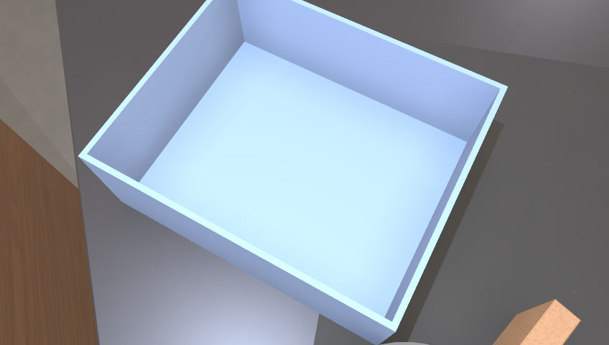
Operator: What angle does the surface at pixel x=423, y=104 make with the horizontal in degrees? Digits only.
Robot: 90
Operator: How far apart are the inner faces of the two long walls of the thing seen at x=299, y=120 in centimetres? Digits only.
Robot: 17.4
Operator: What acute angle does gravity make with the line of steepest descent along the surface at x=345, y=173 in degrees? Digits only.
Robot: 90
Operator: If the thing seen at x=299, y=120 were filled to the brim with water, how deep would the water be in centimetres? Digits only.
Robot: 7.7
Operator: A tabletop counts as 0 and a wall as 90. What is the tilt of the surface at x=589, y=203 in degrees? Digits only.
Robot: 0
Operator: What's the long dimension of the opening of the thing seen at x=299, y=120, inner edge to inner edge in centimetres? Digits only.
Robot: 21.4
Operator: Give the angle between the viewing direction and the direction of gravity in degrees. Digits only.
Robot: 24
